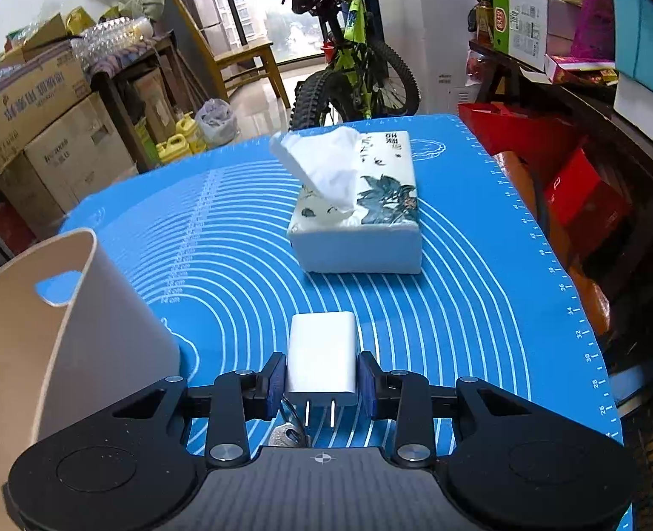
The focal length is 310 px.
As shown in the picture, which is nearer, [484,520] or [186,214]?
[484,520]

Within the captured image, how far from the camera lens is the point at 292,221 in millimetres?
217

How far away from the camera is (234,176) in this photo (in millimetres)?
373

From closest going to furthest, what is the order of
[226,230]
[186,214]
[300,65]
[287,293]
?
[287,293], [226,230], [186,214], [300,65]

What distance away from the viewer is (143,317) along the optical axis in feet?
0.555

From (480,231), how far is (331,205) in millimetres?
130

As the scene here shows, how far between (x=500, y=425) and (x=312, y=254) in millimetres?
181

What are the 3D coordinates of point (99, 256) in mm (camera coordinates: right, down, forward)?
(-116, -7, 133)

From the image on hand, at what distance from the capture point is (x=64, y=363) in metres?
0.094

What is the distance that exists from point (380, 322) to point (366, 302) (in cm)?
1.9

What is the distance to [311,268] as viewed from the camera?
239 millimetres

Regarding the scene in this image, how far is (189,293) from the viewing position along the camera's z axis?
25.9 cm

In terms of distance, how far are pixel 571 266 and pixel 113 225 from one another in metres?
0.755

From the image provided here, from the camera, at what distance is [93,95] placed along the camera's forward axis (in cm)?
73.8

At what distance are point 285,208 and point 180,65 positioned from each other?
1722 mm

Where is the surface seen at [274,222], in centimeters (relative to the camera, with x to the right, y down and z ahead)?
(-4.9, -4.1, 29.7)

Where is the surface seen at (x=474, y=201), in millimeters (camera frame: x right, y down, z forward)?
(136, -61, 269)

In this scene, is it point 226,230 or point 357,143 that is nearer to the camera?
point 357,143

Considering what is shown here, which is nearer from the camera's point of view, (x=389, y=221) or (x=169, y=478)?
(x=169, y=478)

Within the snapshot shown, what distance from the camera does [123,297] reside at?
0.498 feet

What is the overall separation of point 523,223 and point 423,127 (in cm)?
20.0

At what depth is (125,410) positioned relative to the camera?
2.62 inches

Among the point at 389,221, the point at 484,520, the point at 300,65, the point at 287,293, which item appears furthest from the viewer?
the point at 300,65
